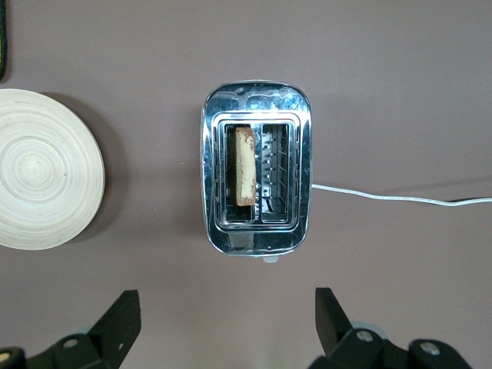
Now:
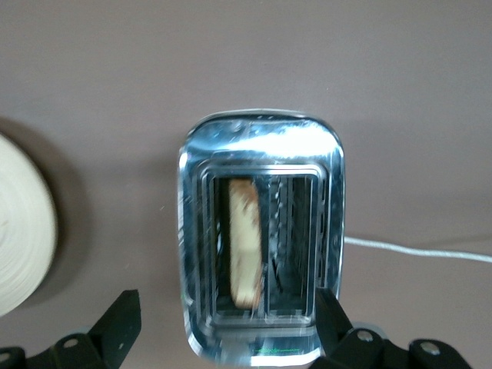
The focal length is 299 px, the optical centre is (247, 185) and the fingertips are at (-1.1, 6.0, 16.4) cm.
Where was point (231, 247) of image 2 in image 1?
[237, 165]
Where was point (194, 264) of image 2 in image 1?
[212, 183]
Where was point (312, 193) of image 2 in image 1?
[290, 135]
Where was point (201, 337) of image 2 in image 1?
[216, 233]
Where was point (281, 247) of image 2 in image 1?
[272, 186]
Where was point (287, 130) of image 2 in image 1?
[272, 93]
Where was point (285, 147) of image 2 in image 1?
[272, 105]
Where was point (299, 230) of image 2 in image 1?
[284, 171]
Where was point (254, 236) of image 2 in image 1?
[251, 156]
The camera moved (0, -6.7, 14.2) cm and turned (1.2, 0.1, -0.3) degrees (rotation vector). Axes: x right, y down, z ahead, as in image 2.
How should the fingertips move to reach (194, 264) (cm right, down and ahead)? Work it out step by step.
In image 1: (212, 183)
Lens distortion: small
With the camera's turn undone = (212, 183) rotated by (-1.2, -0.1, 0.3) degrees = (211, 189)
Shift in y = 189 - 264 = -75 px
Pixels from centre = 189 - 185 = 4 px
Depth = (focal length * move down - pixels from centre * move ahead) / shift = (299 * (-6.7) - 4 * 14.2) / (-75) = (-2003.3 - 56.8) / (-75) = -2060.1 / (-75) = 27.5 cm
Right of the camera = (x - centre x) * depth / focal length = (194 - 247) * 27.5 / 299 = -4.9 cm
Down from the camera = (y - centre y) * depth / focal length = (264 - 185) * 27.5 / 299 = 7.3 cm
From the fingertips = (right, down, depth) - fingertips = (-4.9, 7.3, 27.5) - (-1.1, 6.0, 16.4) = (-3.8, 1.3, 11.1) cm
If I closed now, would that point be between the fingertips? no
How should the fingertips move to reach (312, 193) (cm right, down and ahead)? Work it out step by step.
In image 1: (290, 135)
Lens distortion: small
With the camera's turn undone = (290, 135) rotated by (-1.2, -0.1, 0.3) degrees = (290, 142)
Shift in y = 142 - 193 = -51 px
Pixels from centre = 142 - 185 = -43 px
Depth = (focal length * move down - pixels from centre * move ahead) / shift = (299 * (-6.7) - (-43) * 14.2) / (-51) = (-2003.3 - (-610.6)) / (-51) = -1392.7 / (-51) = 27.3 cm
Right of the camera = (x - centre x) * depth / focal length = (312 - 247) * 27.3 / 299 = 5.9 cm
Down from the camera = (y - centre y) * depth / focal length = (193 - 185) * 27.3 / 299 = 0.7 cm
From the fingertips = (right, down, depth) - fingertips = (5.9, 0.7, 27.3) - (-1.1, 6.0, 16.4) = (7.0, -5.3, 10.9) cm
If I closed now, would that point be between the fingertips? no
